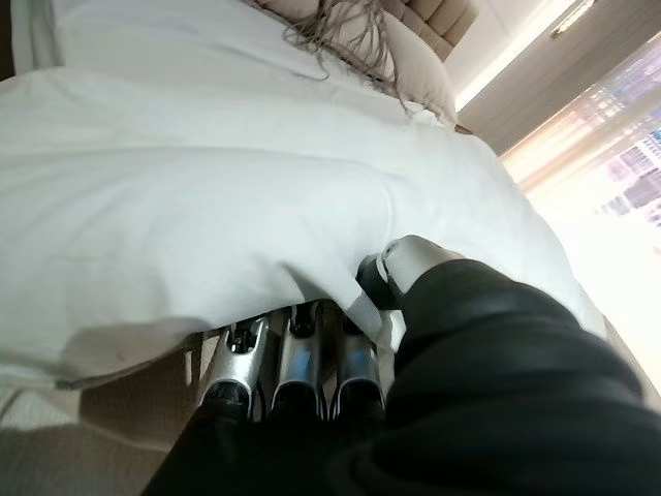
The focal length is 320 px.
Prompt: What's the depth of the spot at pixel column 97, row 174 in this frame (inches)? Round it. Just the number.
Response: 10

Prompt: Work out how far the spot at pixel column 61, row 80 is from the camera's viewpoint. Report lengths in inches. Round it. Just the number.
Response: 12

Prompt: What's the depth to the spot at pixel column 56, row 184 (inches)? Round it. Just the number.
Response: 9

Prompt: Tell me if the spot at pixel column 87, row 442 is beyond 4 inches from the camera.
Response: yes

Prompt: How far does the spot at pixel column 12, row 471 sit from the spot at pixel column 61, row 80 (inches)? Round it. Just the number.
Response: 13

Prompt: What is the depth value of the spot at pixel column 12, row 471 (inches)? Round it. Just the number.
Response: 7

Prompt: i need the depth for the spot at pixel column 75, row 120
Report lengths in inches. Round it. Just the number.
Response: 11

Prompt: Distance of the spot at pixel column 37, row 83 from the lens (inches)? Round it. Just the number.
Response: 11

